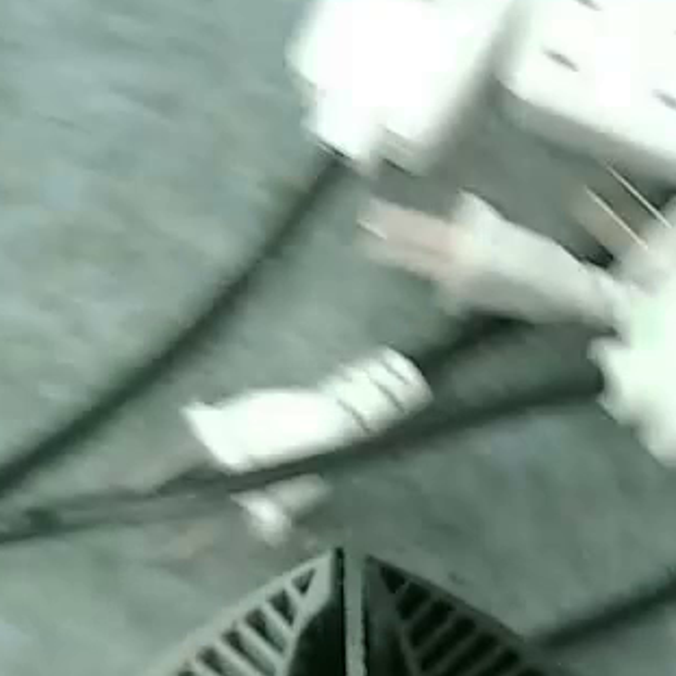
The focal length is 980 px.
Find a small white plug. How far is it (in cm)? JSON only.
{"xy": [483, 261], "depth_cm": 16.8}
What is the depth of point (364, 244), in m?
0.190
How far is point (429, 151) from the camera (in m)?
0.186
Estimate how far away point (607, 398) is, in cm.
16.6
